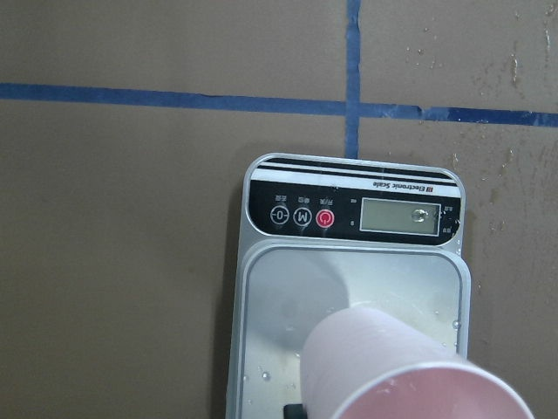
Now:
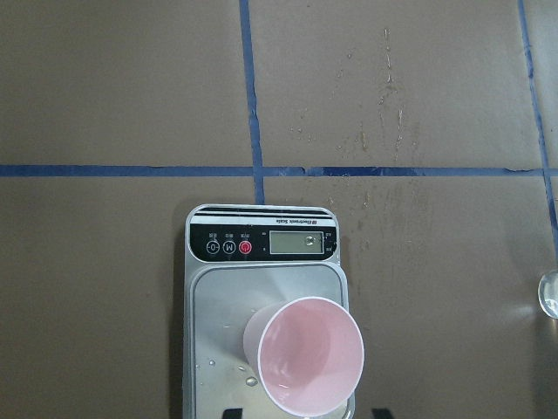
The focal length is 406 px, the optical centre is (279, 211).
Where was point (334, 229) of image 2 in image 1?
[458, 201]
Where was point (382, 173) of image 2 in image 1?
[537, 121]
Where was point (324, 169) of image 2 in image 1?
[451, 111]
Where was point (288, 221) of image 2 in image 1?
[390, 185]
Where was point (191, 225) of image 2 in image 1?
[252, 182]
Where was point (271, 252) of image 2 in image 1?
[362, 228]
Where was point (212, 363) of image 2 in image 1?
[266, 376]
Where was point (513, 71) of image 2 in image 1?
out of view
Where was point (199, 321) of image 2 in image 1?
[253, 318]
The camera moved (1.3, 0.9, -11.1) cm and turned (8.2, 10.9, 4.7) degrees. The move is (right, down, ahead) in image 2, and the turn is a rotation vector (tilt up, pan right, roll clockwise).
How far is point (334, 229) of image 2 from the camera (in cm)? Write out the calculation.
In image 1: (458, 201)
Lens distortion: small
With the camera's turn undone = (458, 201) rotated by (-8.2, -10.9, -4.7) degrees = (373, 247)
Parallax in x = 373 - 334 = 39 px
Pixels from centre = 373 - 279 = 94 px
Depth = (focal length · move right - pixels from centre · move ahead) / parallax = (406 · 1.3 - 94 · (-11.1)) / 39 = (527.8 - (-1043.4)) / 39 = 1571.2 / 39 = 40.3 cm
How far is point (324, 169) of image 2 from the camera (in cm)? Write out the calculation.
In image 1: (451, 111)
Lens distortion: small
With the camera's turn undone = (451, 111) rotated by (-8.2, -10.9, -4.7) degrees = (357, 165)
Parallax in x = 357 - 324 = 33 px
Pixels from centre = 357 - 279 = 78 px
Depth = (focal length · move right - pixels from centre · move ahead) / parallax = (406 · 1.3 - 78 · (-11.1)) / 33 = (527.8 - (-865.8)) / 33 = 1393.6 / 33 = 42.2 cm
